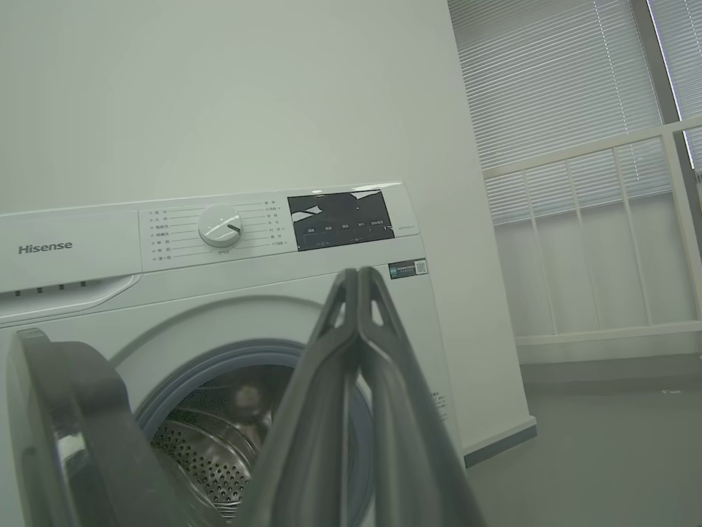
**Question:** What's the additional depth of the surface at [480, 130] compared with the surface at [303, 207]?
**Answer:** 119cm, approximately.

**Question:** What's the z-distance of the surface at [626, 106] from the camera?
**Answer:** Its depth is about 143cm.

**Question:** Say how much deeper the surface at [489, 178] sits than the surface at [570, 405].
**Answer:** by 35cm

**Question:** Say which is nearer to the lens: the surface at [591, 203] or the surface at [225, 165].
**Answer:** The nearer one is the surface at [225, 165].

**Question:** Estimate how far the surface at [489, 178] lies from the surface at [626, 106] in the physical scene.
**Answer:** About 65cm, straight-line.

